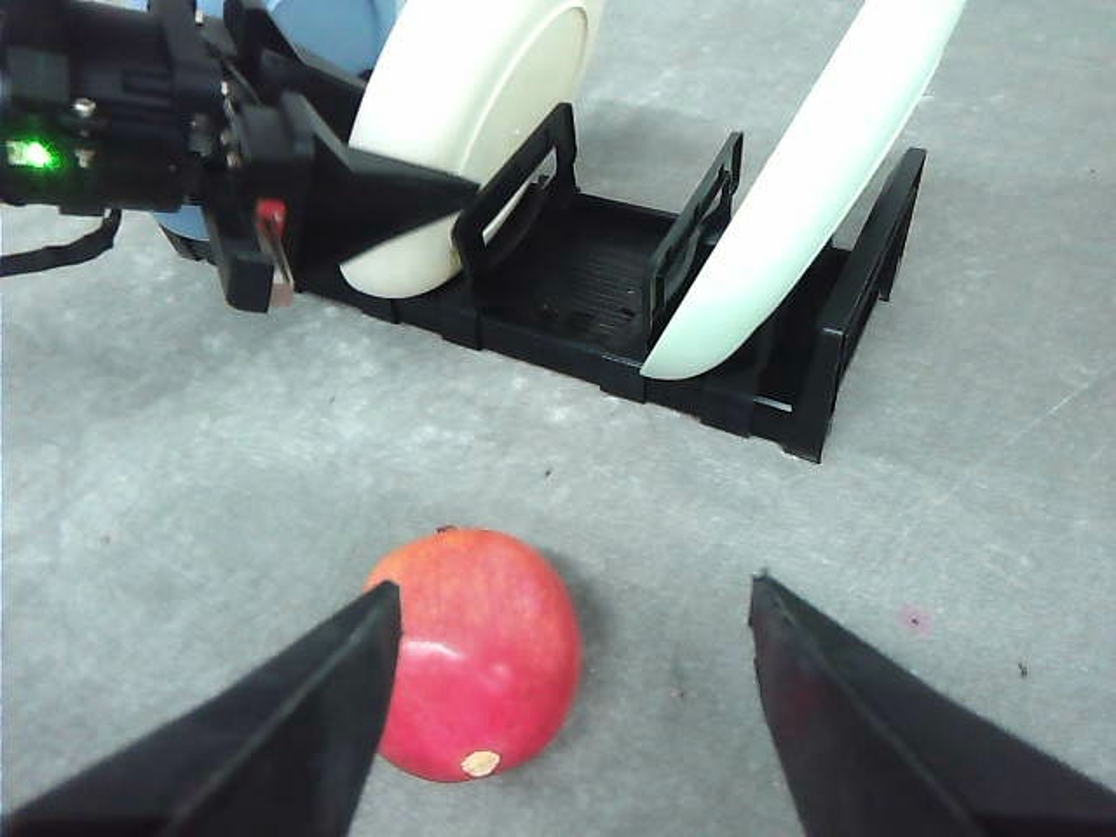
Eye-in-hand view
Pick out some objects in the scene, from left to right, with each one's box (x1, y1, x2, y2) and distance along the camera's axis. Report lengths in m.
black dish rack: [300, 105, 926, 462]; 0.423 m
red pomegranate: [366, 528, 582, 783]; 0.238 m

